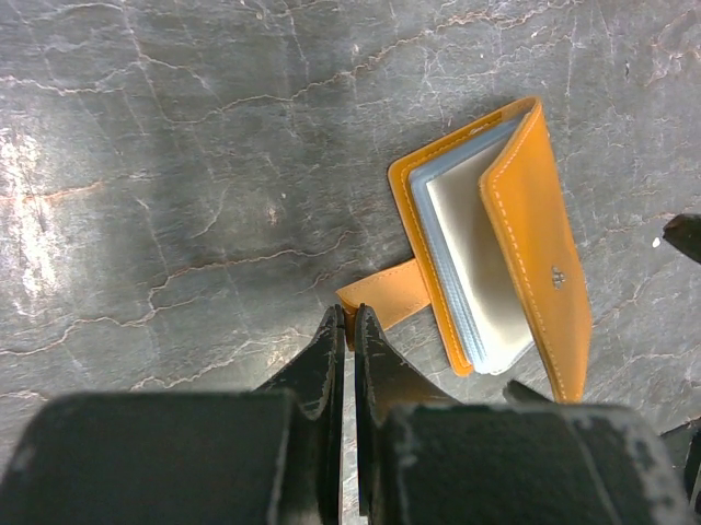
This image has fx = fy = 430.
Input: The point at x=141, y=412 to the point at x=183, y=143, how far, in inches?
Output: About 4.4 inches, straight-line.
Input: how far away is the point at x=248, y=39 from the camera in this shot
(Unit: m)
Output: Maybe 0.128 metres.
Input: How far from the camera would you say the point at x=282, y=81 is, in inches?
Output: Looks like 5.3 inches.
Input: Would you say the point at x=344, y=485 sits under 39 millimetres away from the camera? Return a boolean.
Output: False
